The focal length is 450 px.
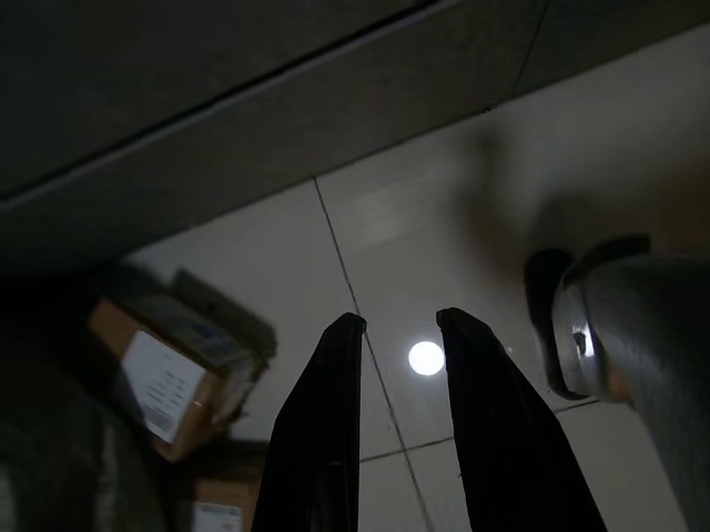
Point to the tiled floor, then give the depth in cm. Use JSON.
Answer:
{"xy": [421, 234], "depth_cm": 67.2}

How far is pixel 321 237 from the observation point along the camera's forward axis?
69.7cm

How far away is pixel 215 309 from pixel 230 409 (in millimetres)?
172

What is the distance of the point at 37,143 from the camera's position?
31.7cm

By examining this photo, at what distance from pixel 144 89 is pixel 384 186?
0.43m

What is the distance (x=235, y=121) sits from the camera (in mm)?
379

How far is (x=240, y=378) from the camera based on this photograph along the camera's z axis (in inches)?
24.24

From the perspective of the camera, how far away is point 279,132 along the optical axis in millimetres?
435

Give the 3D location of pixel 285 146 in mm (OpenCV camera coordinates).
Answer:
(-76, -126, 479)

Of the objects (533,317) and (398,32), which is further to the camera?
(533,317)

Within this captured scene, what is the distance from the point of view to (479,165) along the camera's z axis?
25.69 inches

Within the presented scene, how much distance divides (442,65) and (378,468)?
563 mm

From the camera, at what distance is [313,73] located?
0.34m

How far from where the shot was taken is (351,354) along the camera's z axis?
87mm

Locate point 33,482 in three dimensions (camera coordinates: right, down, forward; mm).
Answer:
(-295, 199, 410)

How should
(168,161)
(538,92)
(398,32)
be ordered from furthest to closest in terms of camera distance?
(538,92) > (168,161) > (398,32)

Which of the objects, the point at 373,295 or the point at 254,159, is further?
the point at 373,295

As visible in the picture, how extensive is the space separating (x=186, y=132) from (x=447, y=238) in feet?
1.34
